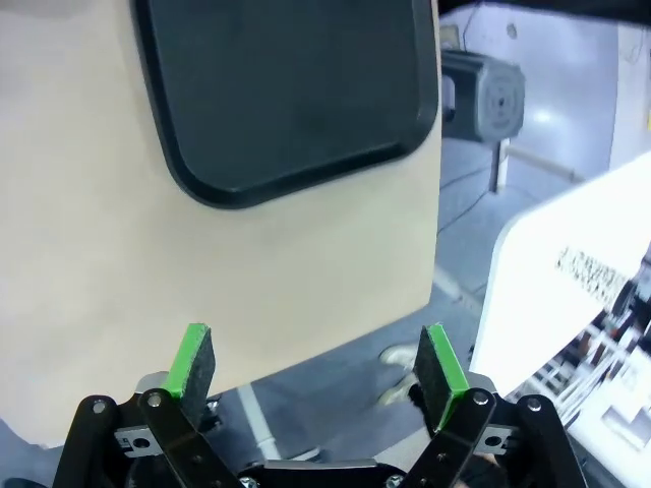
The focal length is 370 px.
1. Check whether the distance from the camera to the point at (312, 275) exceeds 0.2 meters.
yes
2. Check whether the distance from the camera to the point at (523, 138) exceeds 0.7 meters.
yes
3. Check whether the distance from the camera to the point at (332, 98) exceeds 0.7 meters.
no
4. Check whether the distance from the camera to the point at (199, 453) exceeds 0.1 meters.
no
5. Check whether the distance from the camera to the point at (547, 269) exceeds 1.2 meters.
no
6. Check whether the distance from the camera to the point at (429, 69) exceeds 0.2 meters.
yes
